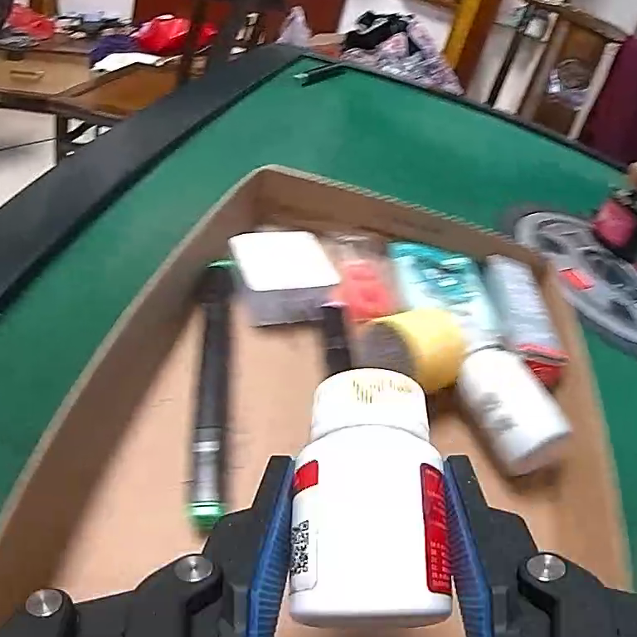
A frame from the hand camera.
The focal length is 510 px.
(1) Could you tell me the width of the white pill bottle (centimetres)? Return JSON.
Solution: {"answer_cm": 3.3}
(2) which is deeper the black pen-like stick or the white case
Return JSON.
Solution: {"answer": "white case"}
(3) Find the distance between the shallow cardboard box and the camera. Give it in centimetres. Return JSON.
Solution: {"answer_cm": 17.6}
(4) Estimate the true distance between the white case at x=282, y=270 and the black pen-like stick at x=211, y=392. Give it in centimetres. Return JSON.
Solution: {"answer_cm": 7.6}
